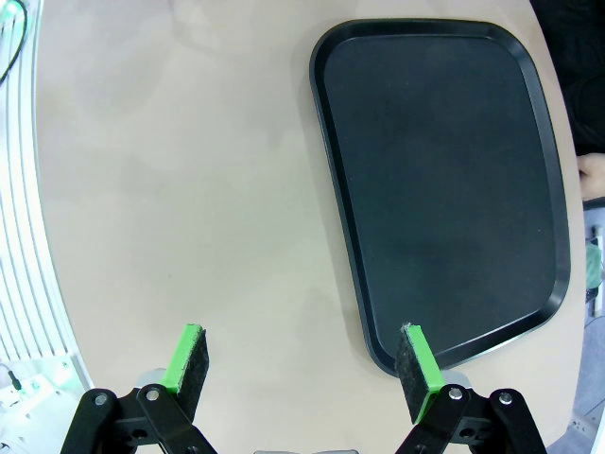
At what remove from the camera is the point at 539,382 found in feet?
1.13

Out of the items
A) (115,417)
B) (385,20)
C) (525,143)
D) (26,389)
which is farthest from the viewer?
(26,389)

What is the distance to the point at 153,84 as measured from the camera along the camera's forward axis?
269mm

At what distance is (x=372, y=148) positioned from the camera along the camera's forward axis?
0.29m

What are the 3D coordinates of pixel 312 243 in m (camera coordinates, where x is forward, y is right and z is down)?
(0.296, 0.007, 0.007)

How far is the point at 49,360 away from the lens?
1.304 feet

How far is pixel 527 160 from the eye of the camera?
0.31 m

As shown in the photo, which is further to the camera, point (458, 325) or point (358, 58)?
point (458, 325)

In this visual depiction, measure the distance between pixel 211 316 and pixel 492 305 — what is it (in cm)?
28.2

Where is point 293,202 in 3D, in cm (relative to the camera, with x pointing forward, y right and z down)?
(29.1, -0.9, -2.8)

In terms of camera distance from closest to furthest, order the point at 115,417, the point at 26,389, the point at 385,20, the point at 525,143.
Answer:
the point at 115,417, the point at 385,20, the point at 525,143, the point at 26,389

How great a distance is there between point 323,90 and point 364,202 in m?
0.11

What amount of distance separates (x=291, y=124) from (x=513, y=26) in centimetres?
30.8

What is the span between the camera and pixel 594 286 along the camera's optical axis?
3.934ft

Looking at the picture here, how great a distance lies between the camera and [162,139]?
0.899 feet

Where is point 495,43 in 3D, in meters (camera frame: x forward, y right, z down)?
(0.297, 0.215, -0.216)

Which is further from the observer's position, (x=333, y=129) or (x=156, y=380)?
(x=333, y=129)

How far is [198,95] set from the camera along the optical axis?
0.27 meters

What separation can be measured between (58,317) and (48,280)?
0.06 metres

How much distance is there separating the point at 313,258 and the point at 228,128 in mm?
136

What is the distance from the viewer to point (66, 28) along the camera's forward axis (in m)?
0.25

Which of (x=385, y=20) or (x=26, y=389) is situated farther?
(x=26, y=389)
